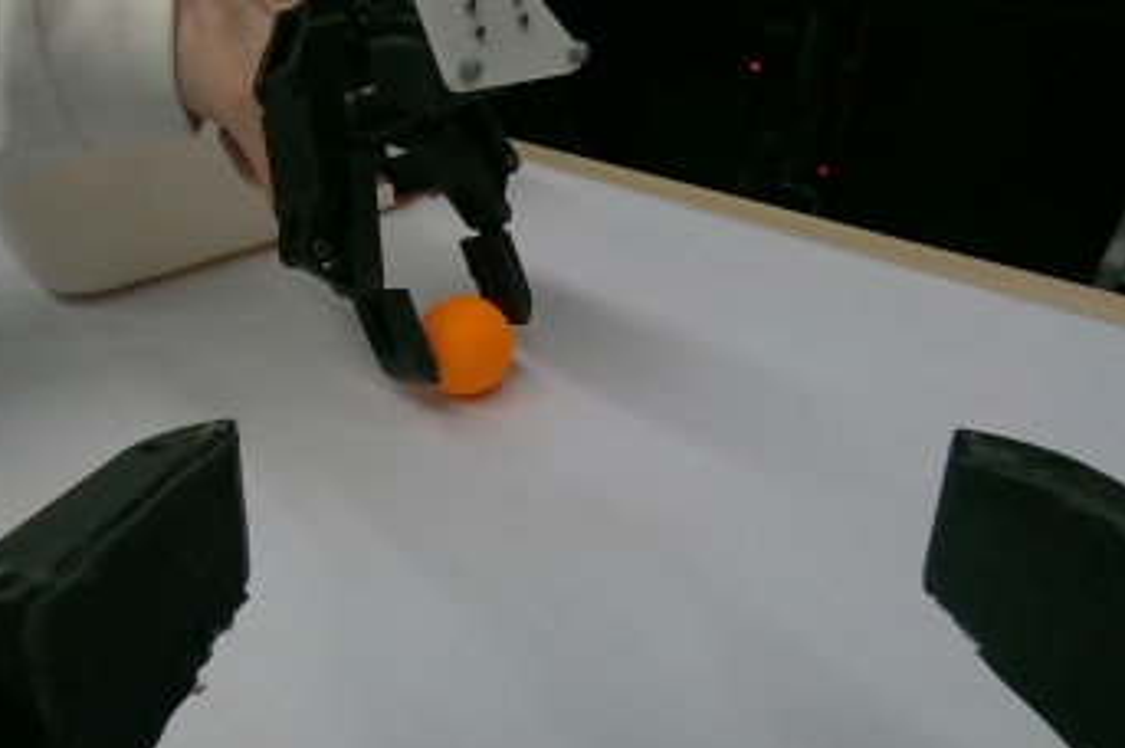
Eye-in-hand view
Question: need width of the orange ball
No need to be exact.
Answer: 3 centimetres

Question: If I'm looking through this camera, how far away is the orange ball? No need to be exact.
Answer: 27 centimetres

